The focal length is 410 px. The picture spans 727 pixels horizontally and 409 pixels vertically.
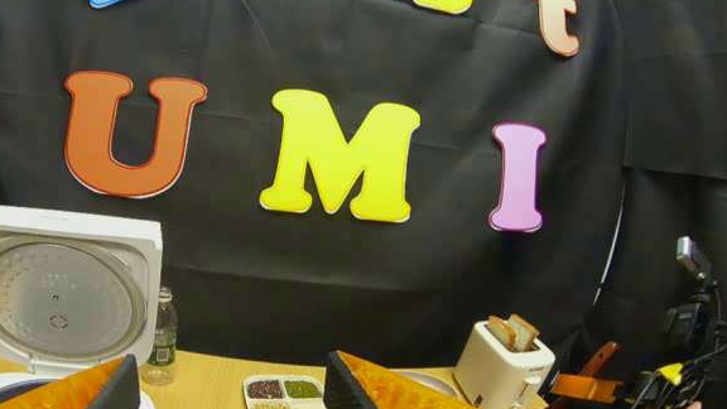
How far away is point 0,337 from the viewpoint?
0.965ft

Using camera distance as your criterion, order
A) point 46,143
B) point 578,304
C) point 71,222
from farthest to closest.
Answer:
point 578,304, point 46,143, point 71,222

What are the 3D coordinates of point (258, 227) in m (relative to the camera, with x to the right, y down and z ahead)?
(-0.219, 0.057, 0.822)

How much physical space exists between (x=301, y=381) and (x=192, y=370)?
0.205 metres

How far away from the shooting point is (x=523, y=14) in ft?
2.949

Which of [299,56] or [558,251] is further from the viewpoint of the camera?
[558,251]

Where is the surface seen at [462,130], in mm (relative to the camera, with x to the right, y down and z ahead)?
(238, -187, 908)

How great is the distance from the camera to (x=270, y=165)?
2.693 ft

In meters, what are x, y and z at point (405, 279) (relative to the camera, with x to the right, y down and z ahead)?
(0.102, 0.192, 0.907)

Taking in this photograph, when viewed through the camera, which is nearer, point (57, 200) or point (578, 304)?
point (57, 200)

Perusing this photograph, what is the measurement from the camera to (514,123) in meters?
0.915

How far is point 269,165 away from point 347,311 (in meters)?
0.407

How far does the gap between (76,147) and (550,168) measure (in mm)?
1098

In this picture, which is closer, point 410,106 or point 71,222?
point 71,222

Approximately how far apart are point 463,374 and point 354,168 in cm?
54.8

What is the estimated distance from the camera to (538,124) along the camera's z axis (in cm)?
91.2

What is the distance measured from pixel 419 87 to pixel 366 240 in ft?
1.340

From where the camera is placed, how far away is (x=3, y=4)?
528 mm

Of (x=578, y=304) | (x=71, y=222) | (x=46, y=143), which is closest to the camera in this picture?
(x=71, y=222)

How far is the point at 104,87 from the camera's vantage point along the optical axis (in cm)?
68.5

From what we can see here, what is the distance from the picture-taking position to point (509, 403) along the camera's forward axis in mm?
623

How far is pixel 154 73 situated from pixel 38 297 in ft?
1.993

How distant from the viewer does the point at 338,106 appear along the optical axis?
846 millimetres
